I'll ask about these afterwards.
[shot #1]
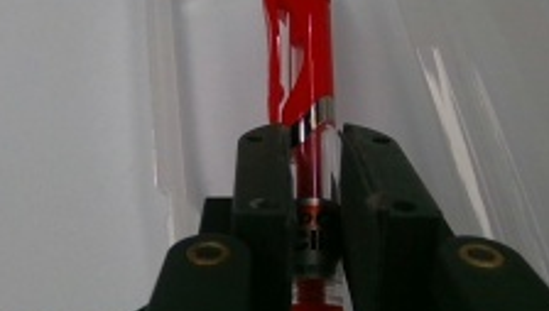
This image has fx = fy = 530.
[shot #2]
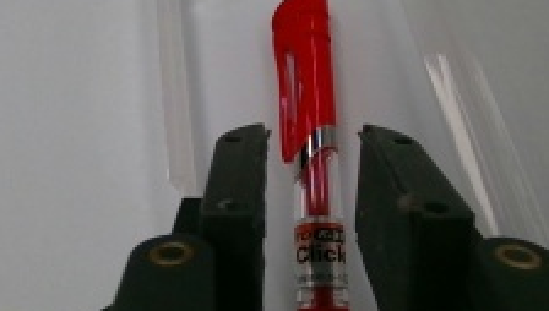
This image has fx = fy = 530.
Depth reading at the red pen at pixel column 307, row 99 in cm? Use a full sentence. From the viewpoint of this photo, the red pen at pixel column 307, row 99 is 13.5 centimetres away.
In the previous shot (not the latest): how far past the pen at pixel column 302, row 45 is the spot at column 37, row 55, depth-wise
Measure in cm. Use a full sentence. Relative to the camera, the spot at column 37, row 55 is deeper than the pen at pixel column 302, row 45 by 5.1 centimetres.
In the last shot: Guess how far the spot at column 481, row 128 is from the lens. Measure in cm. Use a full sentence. The spot at column 481, row 128 lies at roughly 13.9 centimetres from the camera.
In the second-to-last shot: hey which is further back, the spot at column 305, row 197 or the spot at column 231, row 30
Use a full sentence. Seen from the camera, of the spot at column 305, row 197 and the spot at column 231, row 30 the further one is the spot at column 231, row 30.
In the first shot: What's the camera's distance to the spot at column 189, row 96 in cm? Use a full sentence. The distance from the camera to the spot at column 189, row 96 is 14.8 centimetres.
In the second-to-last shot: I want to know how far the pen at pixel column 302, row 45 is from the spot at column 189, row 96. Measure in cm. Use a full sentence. Going straight from the pen at pixel column 302, row 45 to the spot at column 189, row 96 covers 5.1 centimetres.
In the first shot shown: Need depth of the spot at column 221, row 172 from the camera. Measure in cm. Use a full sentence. The spot at column 221, row 172 is at a depth of 13.9 centimetres.
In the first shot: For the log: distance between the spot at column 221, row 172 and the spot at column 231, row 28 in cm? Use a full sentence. Taking depth into account, the spot at column 221, row 172 and the spot at column 231, row 28 are 4.5 centimetres apart.
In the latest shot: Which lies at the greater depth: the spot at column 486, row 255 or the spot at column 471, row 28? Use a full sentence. Depth comparison of the spot at column 486, row 255 and the spot at column 471, row 28: the farther is the spot at column 471, row 28.
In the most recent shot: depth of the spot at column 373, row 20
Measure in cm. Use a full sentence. The camera sees the spot at column 373, row 20 at a depth of 15.6 centimetres.
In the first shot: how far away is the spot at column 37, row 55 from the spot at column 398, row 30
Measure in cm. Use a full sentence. The actual distance between the spot at column 398, row 30 and the spot at column 37, row 55 is close to 10.7 centimetres.
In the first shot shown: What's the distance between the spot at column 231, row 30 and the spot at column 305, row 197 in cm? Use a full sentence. As the crow flies, the spot at column 231, row 30 to the spot at column 305, row 197 is 7.8 centimetres.
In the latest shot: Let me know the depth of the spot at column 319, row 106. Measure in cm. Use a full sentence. The distance from the camera to the spot at column 319, row 106 is 13.4 centimetres.
